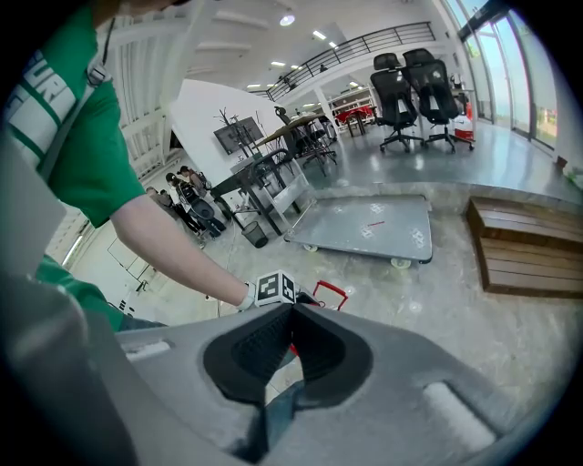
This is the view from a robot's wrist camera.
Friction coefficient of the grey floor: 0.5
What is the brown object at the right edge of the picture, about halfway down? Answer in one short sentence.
It is a set of wooden steps.
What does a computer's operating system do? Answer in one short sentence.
It manages the computer's hardware and lets other programs run on it.
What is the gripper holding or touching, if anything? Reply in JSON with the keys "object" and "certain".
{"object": "something red, partly hidden by the gripper, that may be a handle", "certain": false}
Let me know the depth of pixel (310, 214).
1.35 m
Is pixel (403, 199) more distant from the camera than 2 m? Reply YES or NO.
NO
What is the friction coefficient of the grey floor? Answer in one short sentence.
The friction coefficient of the grey floor is 0.5.
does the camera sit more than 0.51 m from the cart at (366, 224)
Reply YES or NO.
YES
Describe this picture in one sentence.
A wide-angle view from a gripper shows a person in green reaching forward in a bright, open indoor space with office chairs, tables, a flat wheeled platform and wooden steps.
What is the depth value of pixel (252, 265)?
1.47 m
